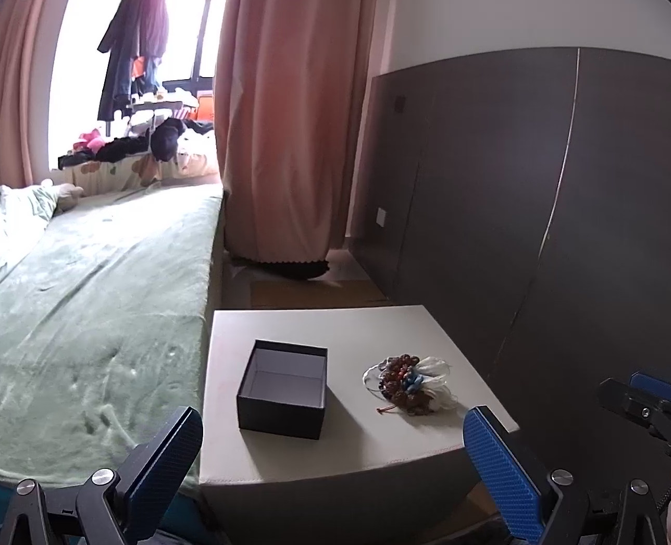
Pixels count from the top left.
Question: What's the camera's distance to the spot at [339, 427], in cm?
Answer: It's 36.6 cm away.

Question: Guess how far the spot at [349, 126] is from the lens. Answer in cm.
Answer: Somewhere near 165.0 cm.

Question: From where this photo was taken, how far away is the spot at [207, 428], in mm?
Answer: Close to 331 mm.

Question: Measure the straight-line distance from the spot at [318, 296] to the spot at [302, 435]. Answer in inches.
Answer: Approximately 47.0 in.

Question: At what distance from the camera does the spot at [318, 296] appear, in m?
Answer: 1.529 m, roughly.

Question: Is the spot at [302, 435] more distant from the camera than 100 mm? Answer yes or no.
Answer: Yes

